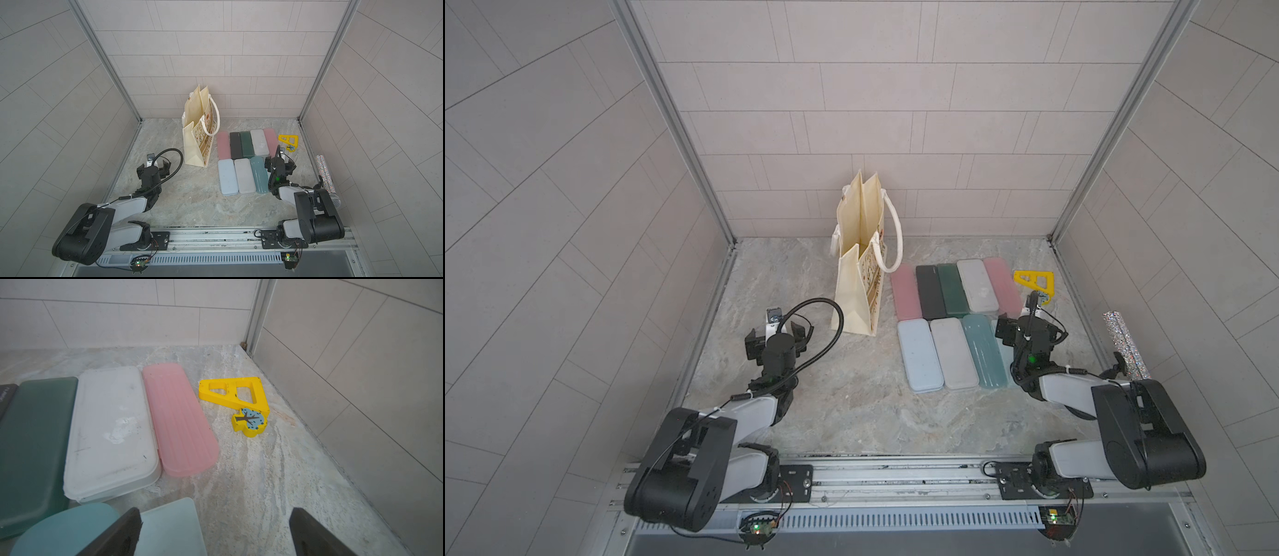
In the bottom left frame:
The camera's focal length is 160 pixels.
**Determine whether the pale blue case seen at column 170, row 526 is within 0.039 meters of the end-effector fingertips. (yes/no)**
no

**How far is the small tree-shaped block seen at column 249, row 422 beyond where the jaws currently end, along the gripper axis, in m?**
I'd say 0.160 meters.

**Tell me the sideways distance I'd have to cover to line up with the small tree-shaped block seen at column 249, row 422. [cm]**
About 5.3 centimeters to the right, I think.

